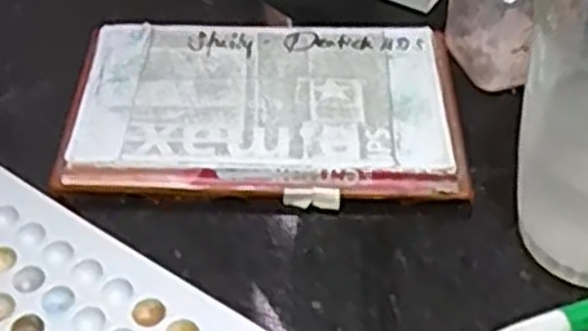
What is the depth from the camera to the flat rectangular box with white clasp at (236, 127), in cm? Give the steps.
Edge pixels: (65, 122), (463, 130)
Real size across the view ≈ 15.8 cm
Apparent size = √((463 - 65)² + (130 - 122)²) = 398 px
Focal length ≈ 860 px
Depth = focal length × real size / apparent size = 860 × 15.8 / 398 = 34.1 cm
